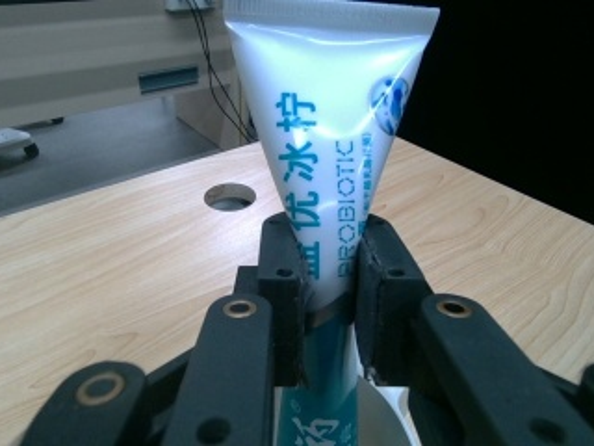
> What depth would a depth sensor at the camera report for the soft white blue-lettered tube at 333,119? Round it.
~8 centimeters.
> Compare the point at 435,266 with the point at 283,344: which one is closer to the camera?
The point at 283,344.
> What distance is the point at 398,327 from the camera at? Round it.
~8 centimeters.
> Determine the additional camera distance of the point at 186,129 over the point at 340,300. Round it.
~171 centimeters.
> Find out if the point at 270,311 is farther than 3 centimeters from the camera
Yes.
